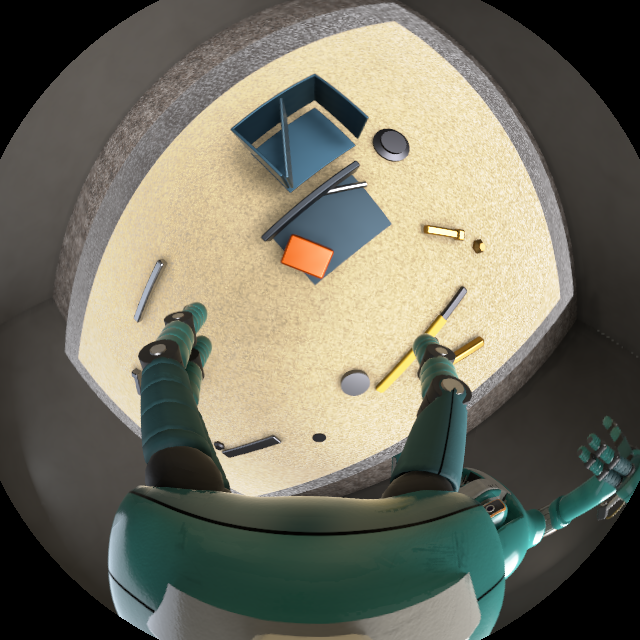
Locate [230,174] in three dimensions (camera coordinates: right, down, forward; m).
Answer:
(-0.109, -0.177, 0.205)

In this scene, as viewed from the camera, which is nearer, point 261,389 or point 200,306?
point 200,306

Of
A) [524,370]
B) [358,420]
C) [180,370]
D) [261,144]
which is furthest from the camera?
[524,370]

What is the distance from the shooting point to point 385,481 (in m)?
1.68

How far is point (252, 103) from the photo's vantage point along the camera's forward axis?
0.17 meters

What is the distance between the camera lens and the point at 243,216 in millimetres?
227

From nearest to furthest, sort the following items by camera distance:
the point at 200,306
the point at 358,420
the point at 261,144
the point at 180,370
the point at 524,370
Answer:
the point at 180,370 → the point at 200,306 → the point at 261,144 → the point at 358,420 → the point at 524,370

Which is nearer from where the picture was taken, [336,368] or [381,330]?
[381,330]

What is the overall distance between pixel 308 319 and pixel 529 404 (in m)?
2.19

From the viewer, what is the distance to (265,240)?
0.679 feet

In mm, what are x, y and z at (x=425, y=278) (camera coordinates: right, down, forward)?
(140, -55, 259)

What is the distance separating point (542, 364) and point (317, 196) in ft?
8.09

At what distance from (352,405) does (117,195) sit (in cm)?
53.7

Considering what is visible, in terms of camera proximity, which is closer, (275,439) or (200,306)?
(200,306)

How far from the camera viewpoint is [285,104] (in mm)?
135

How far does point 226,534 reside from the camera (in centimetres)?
1.8

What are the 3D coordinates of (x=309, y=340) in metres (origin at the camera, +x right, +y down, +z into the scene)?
(-0.014, 0.028, 0.289)

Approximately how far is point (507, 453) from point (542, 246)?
1.84m

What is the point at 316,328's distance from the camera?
282 millimetres

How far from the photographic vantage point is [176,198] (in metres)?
0.21

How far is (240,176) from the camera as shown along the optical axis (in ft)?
0.68

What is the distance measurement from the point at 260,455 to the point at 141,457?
5.713 feet

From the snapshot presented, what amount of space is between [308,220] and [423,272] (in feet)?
0.53
